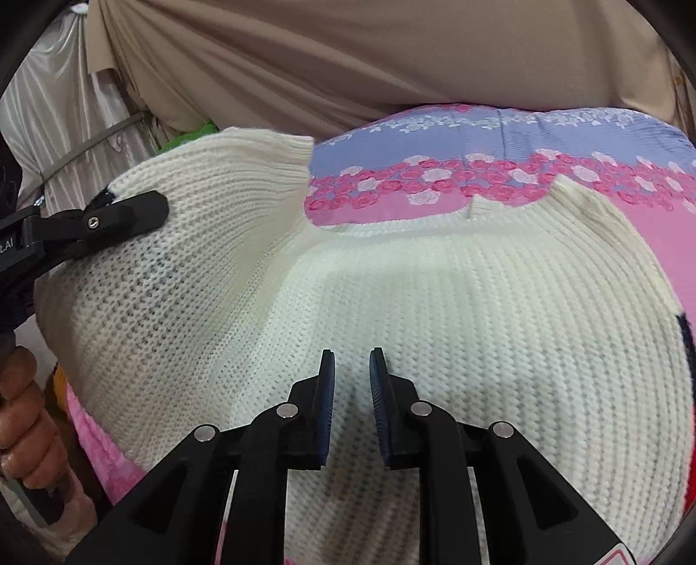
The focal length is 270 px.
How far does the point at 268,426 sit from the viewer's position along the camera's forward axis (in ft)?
0.219

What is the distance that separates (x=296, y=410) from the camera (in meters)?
0.074

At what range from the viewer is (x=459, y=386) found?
104mm

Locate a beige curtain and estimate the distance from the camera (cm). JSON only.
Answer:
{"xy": [370, 57], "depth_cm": 35.9}

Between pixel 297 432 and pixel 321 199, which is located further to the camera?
pixel 321 199

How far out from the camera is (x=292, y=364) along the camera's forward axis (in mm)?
127

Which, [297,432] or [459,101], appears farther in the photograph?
[459,101]

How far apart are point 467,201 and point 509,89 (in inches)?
13.82

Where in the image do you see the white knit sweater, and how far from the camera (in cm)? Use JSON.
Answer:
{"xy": [457, 313], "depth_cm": 12.8}

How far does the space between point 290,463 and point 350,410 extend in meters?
0.051

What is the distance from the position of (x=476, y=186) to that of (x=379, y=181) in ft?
0.401

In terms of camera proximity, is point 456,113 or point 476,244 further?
point 456,113

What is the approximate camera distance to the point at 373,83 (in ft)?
1.363

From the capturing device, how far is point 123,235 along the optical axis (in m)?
0.075

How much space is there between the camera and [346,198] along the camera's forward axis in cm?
31.6

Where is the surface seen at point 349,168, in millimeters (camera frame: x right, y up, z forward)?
(-5, 181, 378)

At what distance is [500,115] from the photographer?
0.340 m

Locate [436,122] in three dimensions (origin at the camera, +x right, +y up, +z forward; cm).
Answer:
(14.2, 28.0, 37.8)

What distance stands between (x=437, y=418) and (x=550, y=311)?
3.35 inches
